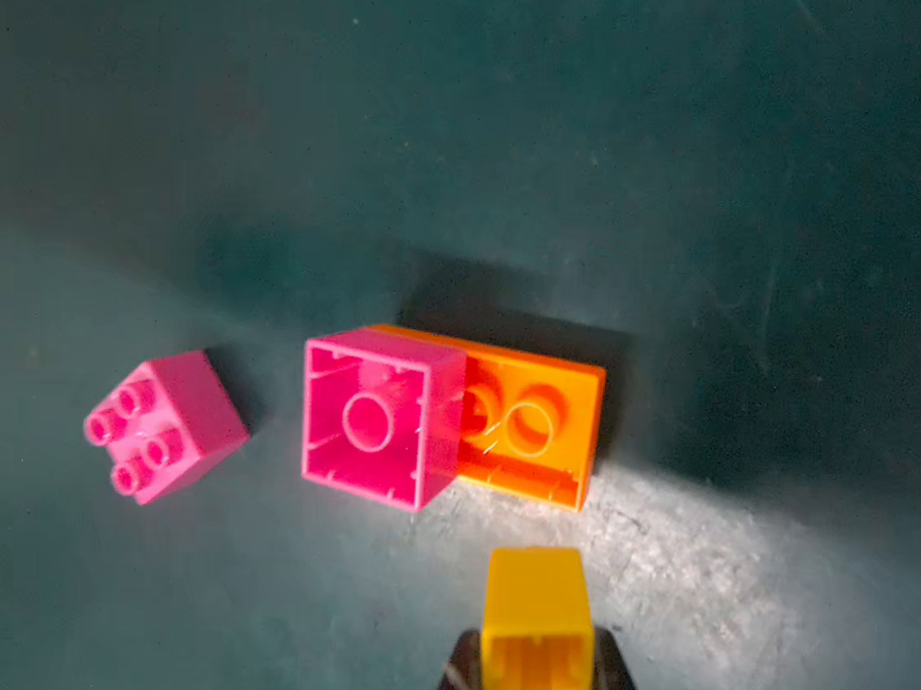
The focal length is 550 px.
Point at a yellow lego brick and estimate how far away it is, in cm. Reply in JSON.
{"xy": [538, 635], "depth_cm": 7.6}
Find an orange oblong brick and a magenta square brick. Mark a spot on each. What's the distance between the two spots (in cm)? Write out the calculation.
Orange oblong brick: at (533, 398), depth ≈ 13.1 cm
Magenta square brick: at (169, 425), depth ≈ 16.5 cm
Difference in the image plane ≈ 11.0 cm
Depth difference = 16.5 - 13.1 = 3.4 cm
Straight-line distance = √(difference in the image plane² + depth difference²) = √(11.0² + 3.4²) = 11.5 cm
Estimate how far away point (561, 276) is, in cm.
14.0
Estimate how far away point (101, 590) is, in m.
0.21
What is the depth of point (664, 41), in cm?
12.5
